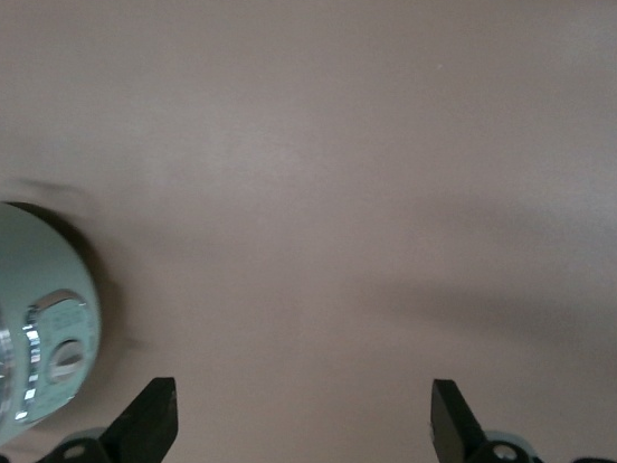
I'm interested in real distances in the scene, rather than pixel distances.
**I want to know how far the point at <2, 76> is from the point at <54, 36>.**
~74 millimeters

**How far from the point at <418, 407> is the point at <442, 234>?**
~187 millimeters

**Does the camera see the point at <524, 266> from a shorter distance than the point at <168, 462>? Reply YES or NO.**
YES

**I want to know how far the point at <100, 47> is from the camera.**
~463 millimeters

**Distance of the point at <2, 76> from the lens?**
~482 millimeters

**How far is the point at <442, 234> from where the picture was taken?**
~430 millimeters

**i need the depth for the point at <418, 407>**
~452 millimeters

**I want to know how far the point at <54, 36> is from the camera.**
~469 millimeters

